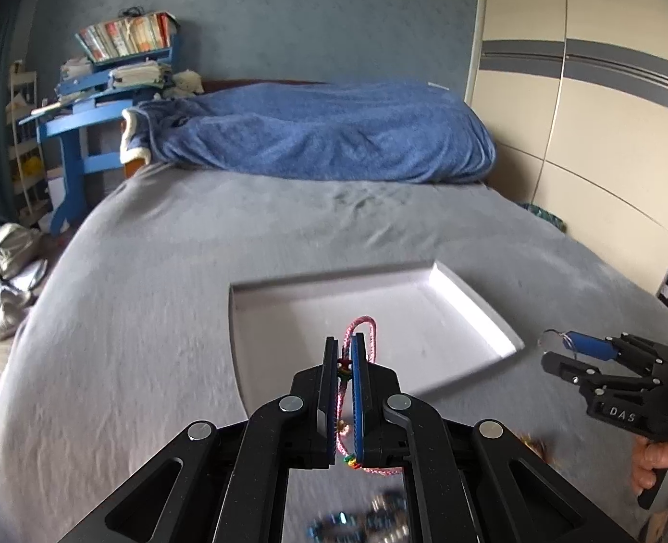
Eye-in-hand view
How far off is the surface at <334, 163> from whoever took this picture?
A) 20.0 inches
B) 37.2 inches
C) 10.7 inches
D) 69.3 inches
B) 37.2 inches

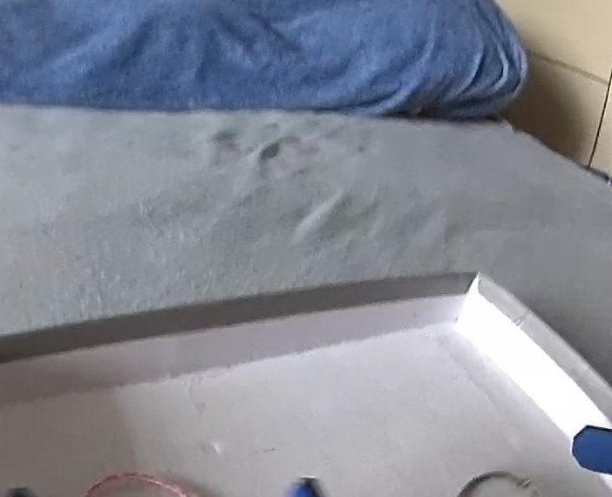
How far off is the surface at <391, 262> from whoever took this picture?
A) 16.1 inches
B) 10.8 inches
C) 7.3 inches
A) 16.1 inches

